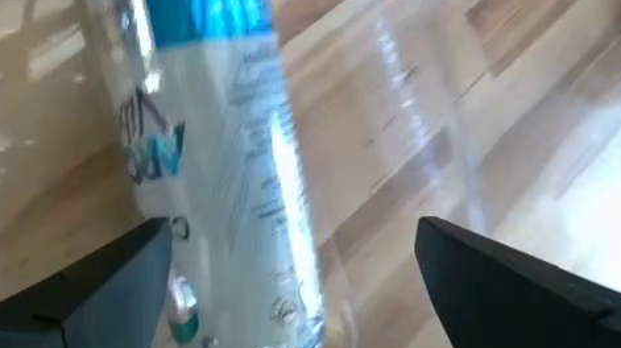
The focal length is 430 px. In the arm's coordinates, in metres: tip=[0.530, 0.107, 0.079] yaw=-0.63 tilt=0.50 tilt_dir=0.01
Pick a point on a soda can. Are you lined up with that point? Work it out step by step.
Soda can: at (212, 148)
Spot straight below the gripper: (276, 223)
Gap right in the picture ≈ -0.018 m
Gap up in the picture ≈ 0.021 m
Picture right, in the arm's axes = (cos(yaw), sin(yaw)) = (cos(-0.63), sin(-0.63)) = (0.808, -0.589)
Picture up, in the arm's axes = (-sin(yaw), cos(yaw)) = (0.589, 0.808)
Move = gap right × picture right + gap up × picture up = -0.018 × (0.808, -0.589) + 0.021 × (0.589, 0.808) = (-0.002, 0.028) m
Target = tip + move = (0.530, 0.107) + (-0.002, 0.028) = (0.528, 0.135) m
Length of the move = √((-0.002)² + 0.028²) = 0.028 m
Lined up (within 0.02 m)? 0.028 ≥ 0.02, so no
